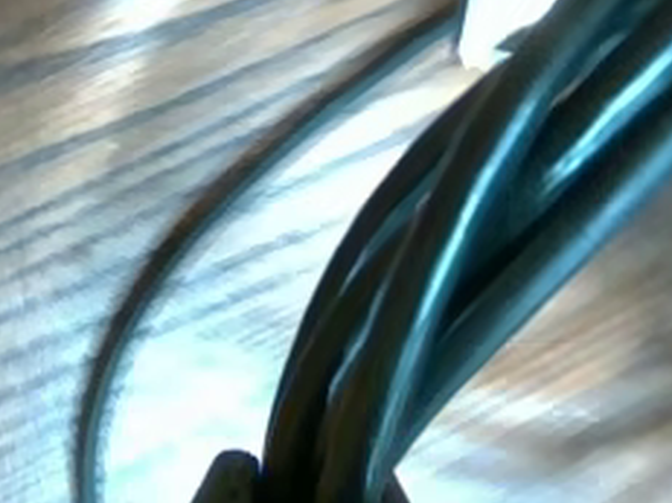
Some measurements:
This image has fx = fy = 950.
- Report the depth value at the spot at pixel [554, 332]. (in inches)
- 7.3 inches
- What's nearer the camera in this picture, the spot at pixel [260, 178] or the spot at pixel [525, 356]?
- The spot at pixel [260, 178]
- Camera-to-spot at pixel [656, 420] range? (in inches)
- 8.1 inches
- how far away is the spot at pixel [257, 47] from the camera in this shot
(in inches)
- 5.6 inches
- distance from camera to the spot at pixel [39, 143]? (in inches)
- 5.4 inches
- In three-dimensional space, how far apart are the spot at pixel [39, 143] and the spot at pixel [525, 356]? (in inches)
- 3.9 inches
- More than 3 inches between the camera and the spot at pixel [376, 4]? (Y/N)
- Y
